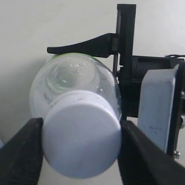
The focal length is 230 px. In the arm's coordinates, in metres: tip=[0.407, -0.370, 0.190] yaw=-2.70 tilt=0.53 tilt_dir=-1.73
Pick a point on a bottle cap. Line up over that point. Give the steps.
Bottle cap: at (81, 135)
Where the gripper would land: (34, 109)
Error right in the picture ≈ -0.007 m (as if seen from straight overhead; perspective puts the point's pixel right of the landing spot)
Error up in the picture ≈ 0.004 m
Picture right, in the arm's axes = (cos(yaw), sin(yaw)) = (cos(-2.70), sin(-2.70)) = (-0.904, -0.427)
Picture up, in the arm's axes = (-sin(yaw), cos(yaw)) = (0.427, -0.904)
Move = error right × picture right + error up × picture up = -0.007 × (-0.904, -0.427) + 0.004 × (0.427, -0.904) = (0.008, -0.001) m
New position = tip + move = (0.407, -0.370) + (0.008, -0.001) = (0.415, -0.371) m
Length of the move = √(0.008² + (-0.001)²) = 0.008 m
Lined up to begin with (within 0.02 m)? 0.008 < 0.02, so yes
